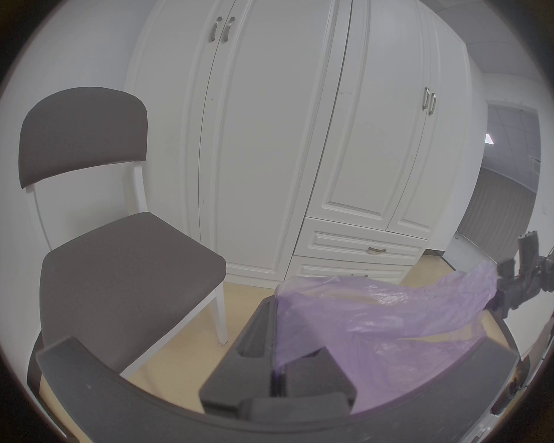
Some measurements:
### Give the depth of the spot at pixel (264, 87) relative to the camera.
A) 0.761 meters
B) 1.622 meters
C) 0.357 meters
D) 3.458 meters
C) 0.357 meters

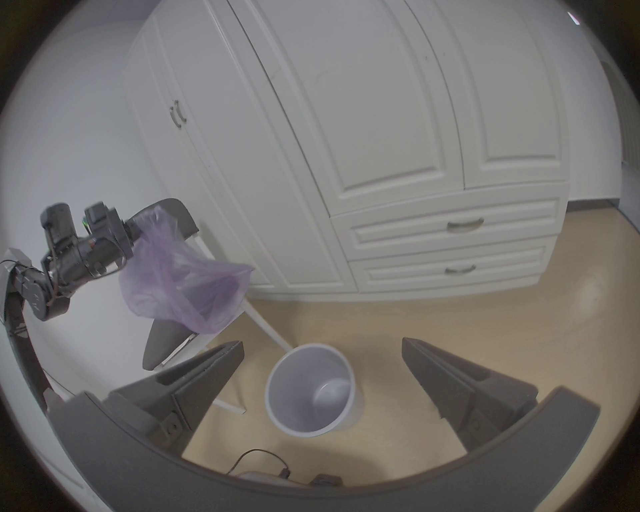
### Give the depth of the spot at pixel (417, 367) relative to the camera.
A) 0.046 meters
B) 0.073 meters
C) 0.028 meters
B) 0.073 meters

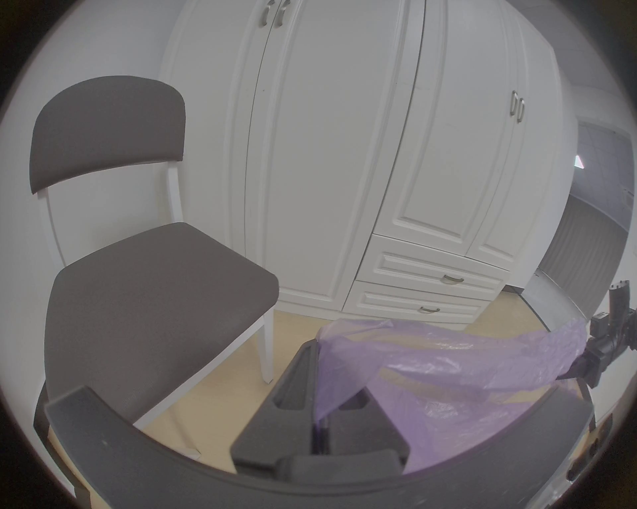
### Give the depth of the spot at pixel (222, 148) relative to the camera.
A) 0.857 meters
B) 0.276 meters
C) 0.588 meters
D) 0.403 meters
D) 0.403 meters

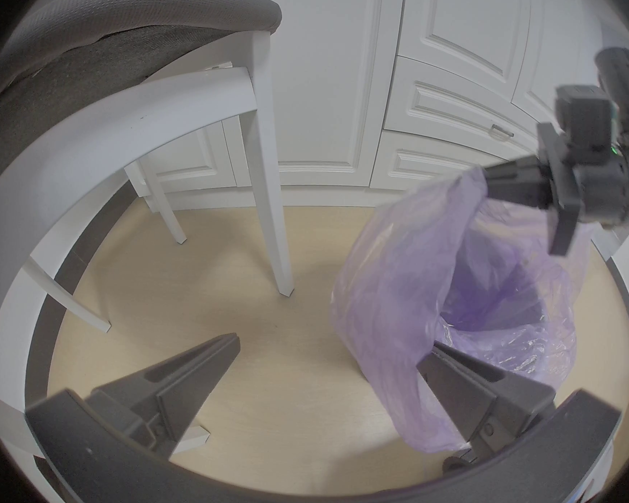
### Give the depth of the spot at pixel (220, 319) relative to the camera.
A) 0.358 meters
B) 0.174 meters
A) 0.358 meters

